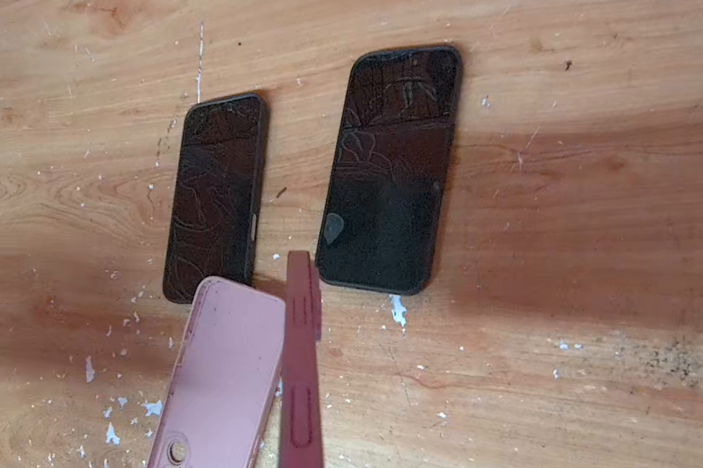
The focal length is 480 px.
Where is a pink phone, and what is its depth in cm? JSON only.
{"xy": [303, 433], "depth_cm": 8.6}
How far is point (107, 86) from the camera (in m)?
0.457
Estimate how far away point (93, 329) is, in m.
0.399
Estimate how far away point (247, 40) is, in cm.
39.1
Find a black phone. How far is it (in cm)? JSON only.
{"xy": [217, 193], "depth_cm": 35.8}
